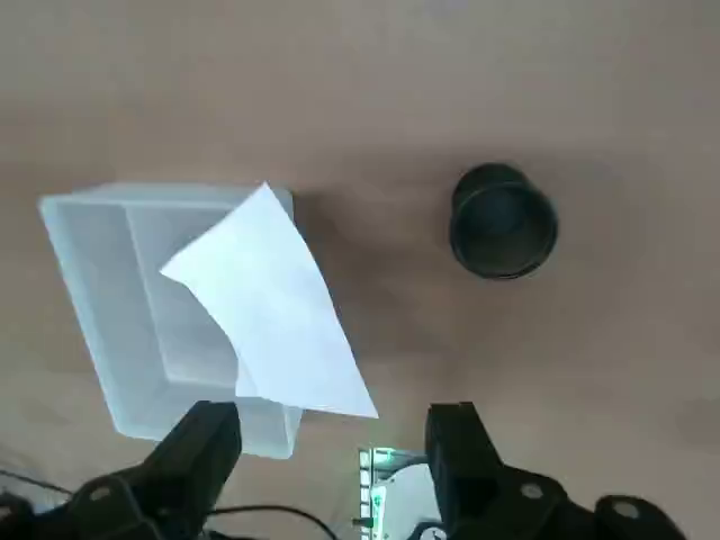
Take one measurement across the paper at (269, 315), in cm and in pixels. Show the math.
Physical span: about 21.3 cm
Edge pixels: (213, 226), (328, 410)
Span in the image = sqrt((328 - 213)^2 + (410 - 226)^2) = 217 px
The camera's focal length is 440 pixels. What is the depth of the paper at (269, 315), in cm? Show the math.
Distance = focal length * physical span / span in the image = 440 * 21.3 / 217 = 43.2 cm
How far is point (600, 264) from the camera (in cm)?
46.5
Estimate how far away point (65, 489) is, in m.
0.822
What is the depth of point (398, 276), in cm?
51.1
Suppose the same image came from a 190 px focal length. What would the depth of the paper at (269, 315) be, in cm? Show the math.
Distance = focal length * physical span / span in the image = 190 * 21.3 / 217 = 18.6 cm
